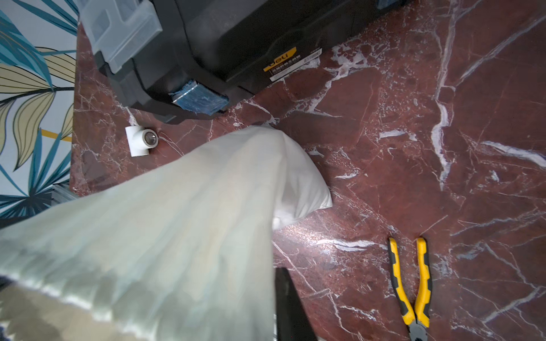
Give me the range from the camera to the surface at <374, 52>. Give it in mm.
Depth: 285 mm.
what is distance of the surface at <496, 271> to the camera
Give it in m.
The camera is 0.266 m from the surface at <496, 271>.
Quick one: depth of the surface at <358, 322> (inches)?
The depth is 13.2 in.
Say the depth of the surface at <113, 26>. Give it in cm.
The camera is 20.2 cm from the surface at <113, 26>.
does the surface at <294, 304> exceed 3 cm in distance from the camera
yep
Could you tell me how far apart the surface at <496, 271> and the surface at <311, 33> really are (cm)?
It's about 38.9 cm.
